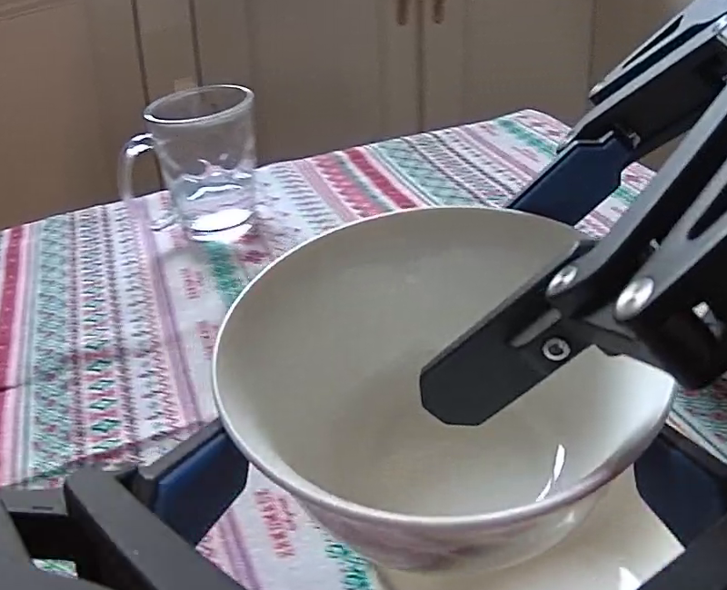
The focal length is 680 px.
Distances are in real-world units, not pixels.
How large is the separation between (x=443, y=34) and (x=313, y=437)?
3.446ft

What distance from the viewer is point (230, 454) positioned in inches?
5.55

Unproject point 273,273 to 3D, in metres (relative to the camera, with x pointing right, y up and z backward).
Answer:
(-0.025, 0.006, -0.186)

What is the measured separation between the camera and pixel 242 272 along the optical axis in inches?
17.71

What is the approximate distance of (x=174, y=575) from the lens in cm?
7.1

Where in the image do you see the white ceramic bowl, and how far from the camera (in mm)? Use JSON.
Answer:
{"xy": [360, 352], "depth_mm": 195}

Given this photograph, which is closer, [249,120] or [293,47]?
[249,120]

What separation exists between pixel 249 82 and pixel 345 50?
167 mm

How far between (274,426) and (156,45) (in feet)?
3.015

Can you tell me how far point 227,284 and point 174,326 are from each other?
0.051m

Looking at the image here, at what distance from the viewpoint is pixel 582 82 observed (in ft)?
4.085

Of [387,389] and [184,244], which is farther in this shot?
[184,244]

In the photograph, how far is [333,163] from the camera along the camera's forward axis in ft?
1.942

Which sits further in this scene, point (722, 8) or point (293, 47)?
point (293, 47)

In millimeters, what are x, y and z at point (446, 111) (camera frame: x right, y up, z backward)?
(145, 329, -1176)

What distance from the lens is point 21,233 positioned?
52.9 cm

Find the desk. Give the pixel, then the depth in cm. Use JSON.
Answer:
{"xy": [86, 310], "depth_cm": 42.6}

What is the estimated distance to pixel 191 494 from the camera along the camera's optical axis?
0.125 meters

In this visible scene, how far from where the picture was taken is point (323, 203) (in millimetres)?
524
